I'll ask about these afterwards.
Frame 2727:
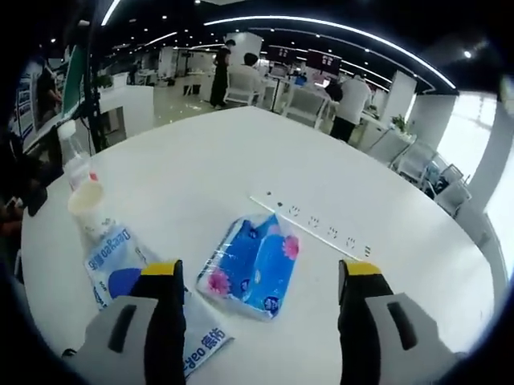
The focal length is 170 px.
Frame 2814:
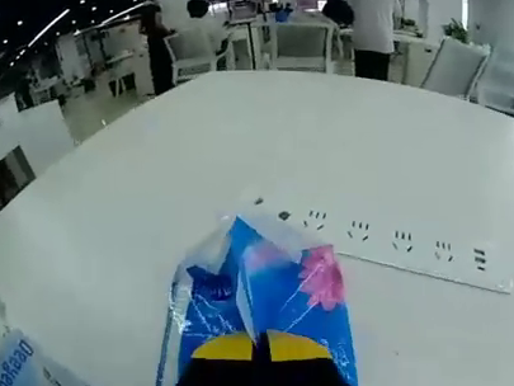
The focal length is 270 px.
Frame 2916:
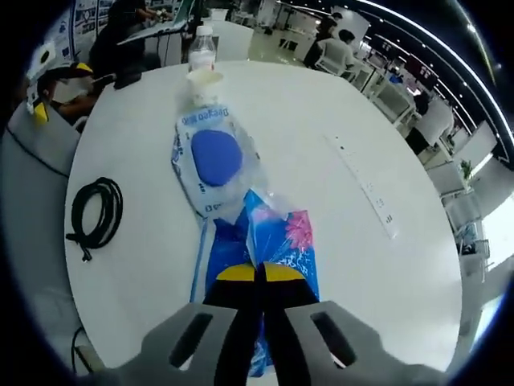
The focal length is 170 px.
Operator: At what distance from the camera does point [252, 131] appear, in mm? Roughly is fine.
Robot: 316
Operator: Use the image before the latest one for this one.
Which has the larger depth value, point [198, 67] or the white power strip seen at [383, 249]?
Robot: point [198, 67]
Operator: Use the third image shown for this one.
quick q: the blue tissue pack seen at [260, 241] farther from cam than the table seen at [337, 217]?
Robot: no
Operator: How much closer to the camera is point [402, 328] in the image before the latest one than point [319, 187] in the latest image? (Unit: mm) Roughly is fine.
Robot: 131
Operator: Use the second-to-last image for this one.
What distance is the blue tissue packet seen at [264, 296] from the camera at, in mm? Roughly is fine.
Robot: 109
